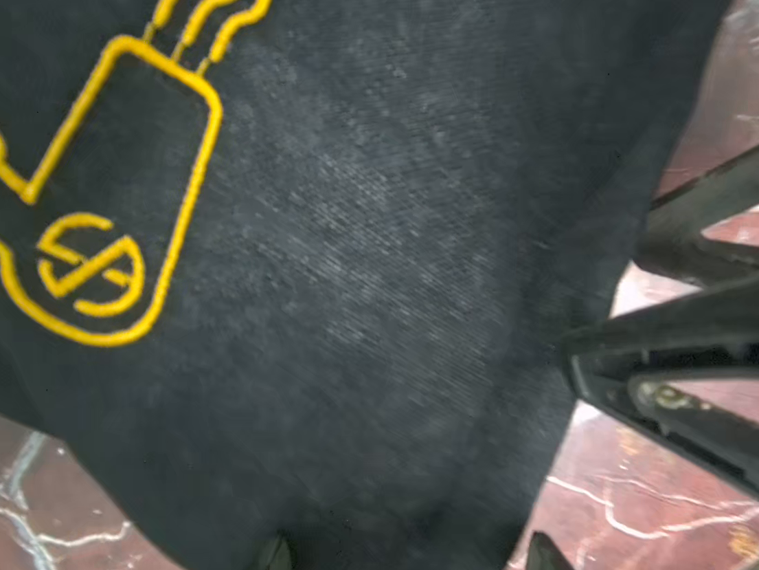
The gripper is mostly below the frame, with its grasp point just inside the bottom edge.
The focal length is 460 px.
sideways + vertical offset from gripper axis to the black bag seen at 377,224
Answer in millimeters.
6 mm left, then 57 mm up
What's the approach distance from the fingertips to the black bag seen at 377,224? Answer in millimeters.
roughly 27 mm
